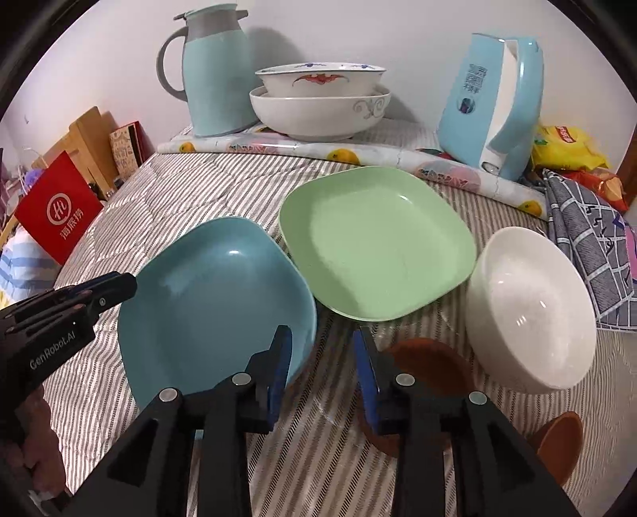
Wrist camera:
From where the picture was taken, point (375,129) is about 13.0 in away.
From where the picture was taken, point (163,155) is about 12.9 in away.
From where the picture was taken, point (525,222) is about 8.8 in away.
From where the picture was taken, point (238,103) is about 12.0 in away.
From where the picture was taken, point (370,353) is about 3.6 in away.
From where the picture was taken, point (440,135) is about 11.2 in away.
